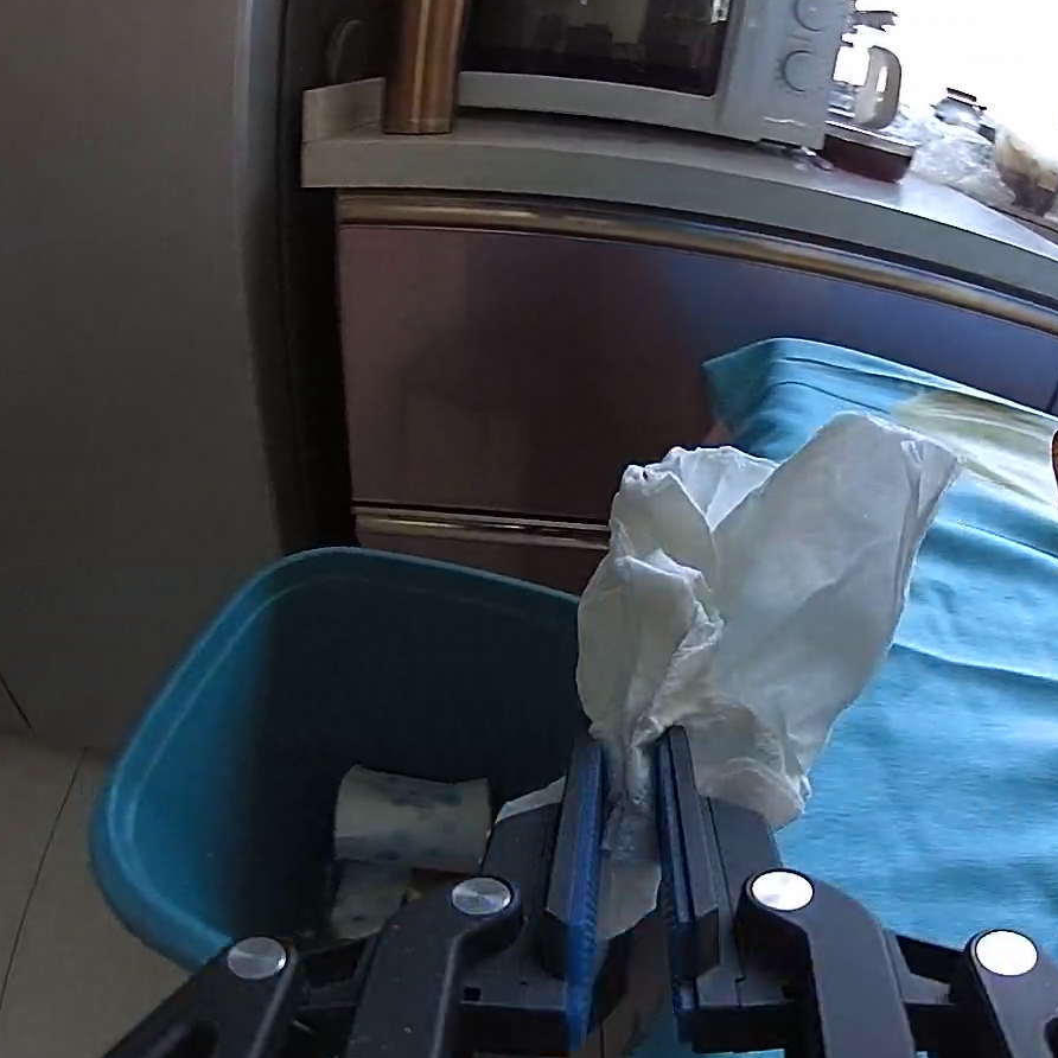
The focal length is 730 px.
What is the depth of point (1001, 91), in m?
0.99
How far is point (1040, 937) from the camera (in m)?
0.16
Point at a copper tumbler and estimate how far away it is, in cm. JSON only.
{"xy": [427, 25], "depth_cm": 46.6}
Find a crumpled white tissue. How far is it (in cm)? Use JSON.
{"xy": [759, 606], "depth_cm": 13.1}
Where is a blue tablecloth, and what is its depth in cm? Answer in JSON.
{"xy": [1032, 867], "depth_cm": 17.8}
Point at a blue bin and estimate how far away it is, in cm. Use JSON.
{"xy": [225, 701], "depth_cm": 27.7}
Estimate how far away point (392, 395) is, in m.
0.64
